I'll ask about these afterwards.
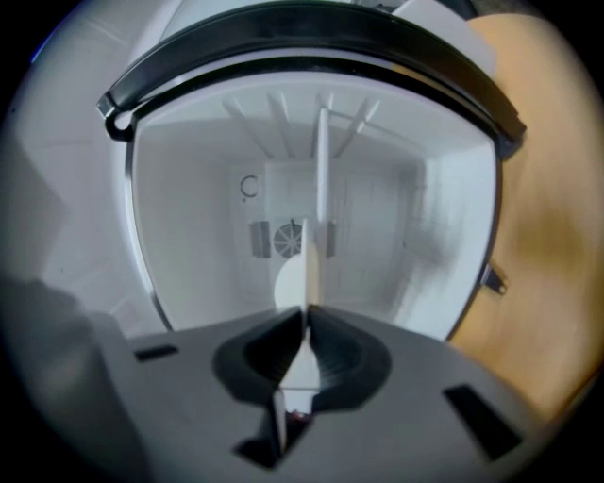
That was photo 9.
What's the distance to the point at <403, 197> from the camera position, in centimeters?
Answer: roughly 26.4 centimetres
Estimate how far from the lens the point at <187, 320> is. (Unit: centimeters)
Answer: roughly 15.3 centimetres
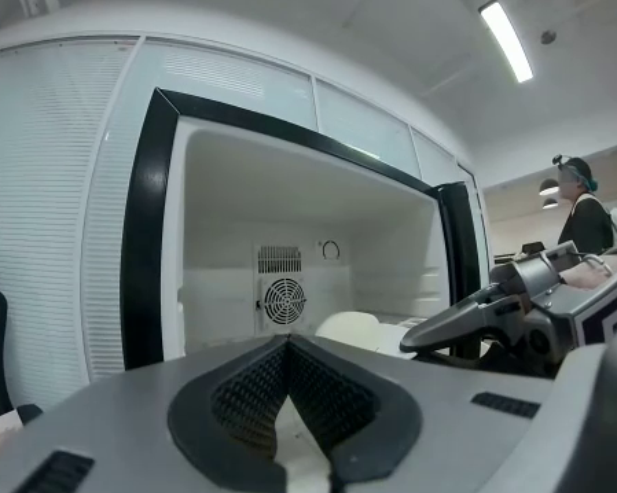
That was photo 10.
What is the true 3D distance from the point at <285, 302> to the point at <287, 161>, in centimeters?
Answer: roughly 25.5 centimetres
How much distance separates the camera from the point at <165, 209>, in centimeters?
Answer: roughly 9.6 centimetres
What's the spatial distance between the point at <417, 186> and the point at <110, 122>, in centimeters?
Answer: roughly 107.2 centimetres
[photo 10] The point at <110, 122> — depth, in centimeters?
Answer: roughly 54.0 centimetres
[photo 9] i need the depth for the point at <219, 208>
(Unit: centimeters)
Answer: roughly 24.6 centimetres
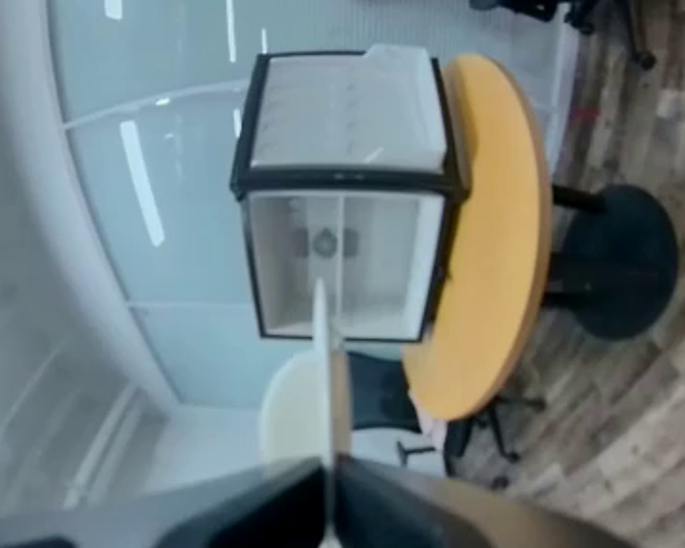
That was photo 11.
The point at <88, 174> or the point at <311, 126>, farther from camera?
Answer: the point at <88, 174>
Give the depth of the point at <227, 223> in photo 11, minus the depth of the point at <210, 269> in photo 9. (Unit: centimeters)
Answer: 108.1 centimetres
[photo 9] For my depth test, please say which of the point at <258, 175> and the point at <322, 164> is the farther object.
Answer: the point at <258, 175>
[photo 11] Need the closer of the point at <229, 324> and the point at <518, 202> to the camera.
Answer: the point at <518, 202>
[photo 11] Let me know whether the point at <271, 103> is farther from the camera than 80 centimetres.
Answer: no
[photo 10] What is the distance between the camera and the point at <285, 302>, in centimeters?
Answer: roughly 35.2 centimetres
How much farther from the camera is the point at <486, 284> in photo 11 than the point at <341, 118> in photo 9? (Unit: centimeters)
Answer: 36.5 centimetres
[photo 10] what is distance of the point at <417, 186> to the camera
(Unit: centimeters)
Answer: roughly 27.6 centimetres
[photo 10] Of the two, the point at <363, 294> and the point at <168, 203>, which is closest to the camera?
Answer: the point at <168, 203>
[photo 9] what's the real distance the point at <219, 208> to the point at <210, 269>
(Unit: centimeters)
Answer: roughly 11.4 centimetres
